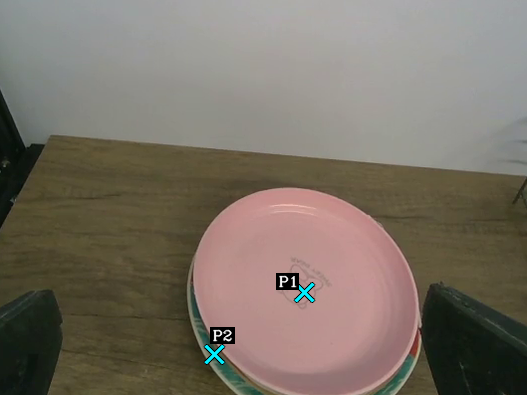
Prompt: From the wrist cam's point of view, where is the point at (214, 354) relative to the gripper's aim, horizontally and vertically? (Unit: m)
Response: left by 0.020 m, down by 0.196 m

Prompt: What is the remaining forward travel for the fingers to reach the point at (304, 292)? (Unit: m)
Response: about 0.207 m

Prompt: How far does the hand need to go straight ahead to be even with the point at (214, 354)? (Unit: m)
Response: about 0.151 m

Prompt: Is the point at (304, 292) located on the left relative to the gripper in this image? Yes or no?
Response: no

